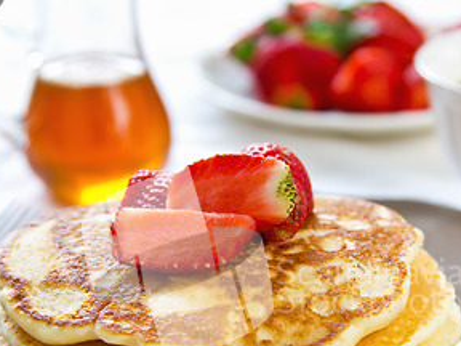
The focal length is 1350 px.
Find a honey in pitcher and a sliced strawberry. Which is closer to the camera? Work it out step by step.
Honey in pitcher: at (95, 125), depth ~ 49.3 cm
Sliced strawberry: at (180, 239), depth ~ 34.9 cm
Depths: 34.9 < 49.3
Answer: sliced strawberry
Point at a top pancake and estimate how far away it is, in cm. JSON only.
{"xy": [223, 303], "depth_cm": 34.3}
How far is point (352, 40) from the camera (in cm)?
61.3
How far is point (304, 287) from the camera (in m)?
0.351
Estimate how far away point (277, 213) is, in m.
0.357
